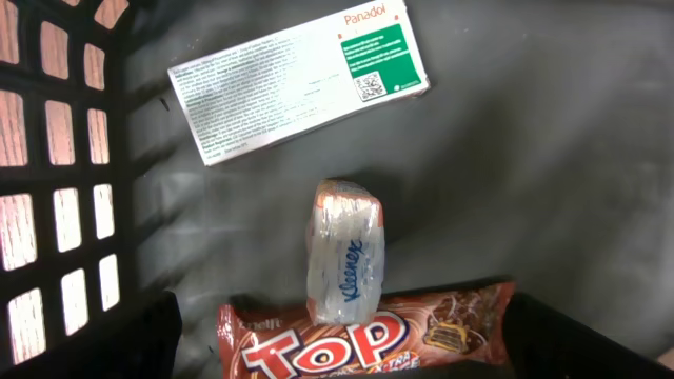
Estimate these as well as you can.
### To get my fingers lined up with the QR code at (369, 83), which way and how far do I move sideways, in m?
0.016 right

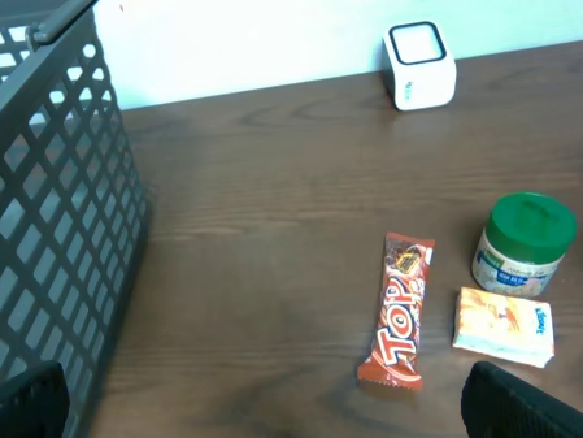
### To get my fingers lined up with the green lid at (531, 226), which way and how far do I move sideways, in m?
0.232 right

